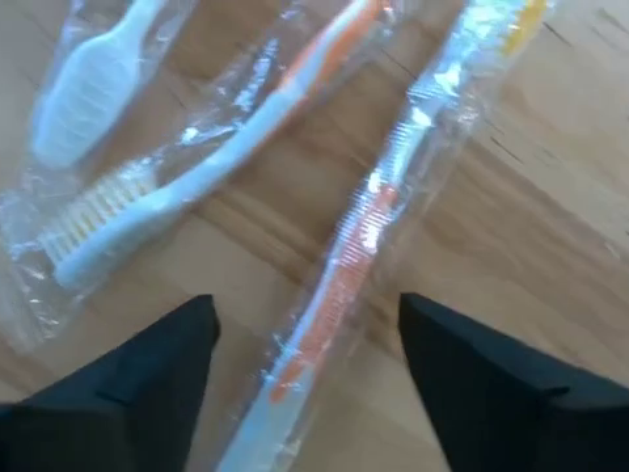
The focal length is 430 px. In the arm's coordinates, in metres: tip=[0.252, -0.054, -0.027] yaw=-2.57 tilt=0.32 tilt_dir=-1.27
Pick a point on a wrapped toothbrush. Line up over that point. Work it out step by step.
Wrapped toothbrush: pixel (349, 269)
Where the gripper would land: (312, 307)
Offset right in the image ≈ 0.006 m
Offset up in the image ≈ 0.011 m
Image right, in the arm's axes = (cos(yaw), sin(yaw)) = (cos(-2.57), sin(-2.57)) = (-0.841, -0.541)
Image up, in the arm's axes = (-sin(yaw), cos(yaw)) = (0.541, -0.841)
Move = offset right × image right + offset up × image up = 0.006 × (-0.841, -0.541) + 0.011 × (0.541, -0.841) = (0.001, -0.012) m
Target = tip + move = (0.252, -0.054) + (0.001, -0.012) = (0.253, -0.066) m
Length of the move = √(0.001² + (-0.012)²) = 0.012 m
Lined up before moving (within 0.02 m)? 0.012 < 0.02, so yes
